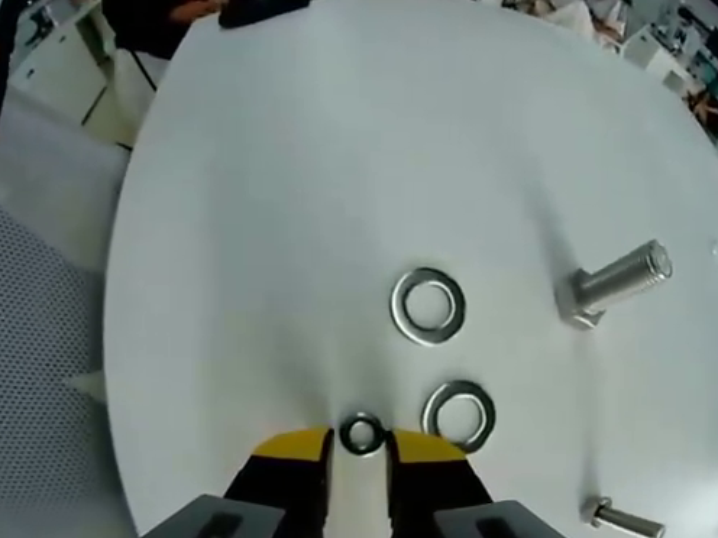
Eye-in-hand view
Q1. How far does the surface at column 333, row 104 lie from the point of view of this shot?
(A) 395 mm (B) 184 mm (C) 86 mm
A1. B

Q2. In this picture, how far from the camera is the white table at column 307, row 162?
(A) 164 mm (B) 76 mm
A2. A

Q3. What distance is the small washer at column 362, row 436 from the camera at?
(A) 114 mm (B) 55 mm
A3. A

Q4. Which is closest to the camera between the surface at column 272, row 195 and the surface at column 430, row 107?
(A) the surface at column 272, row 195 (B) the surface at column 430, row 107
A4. A

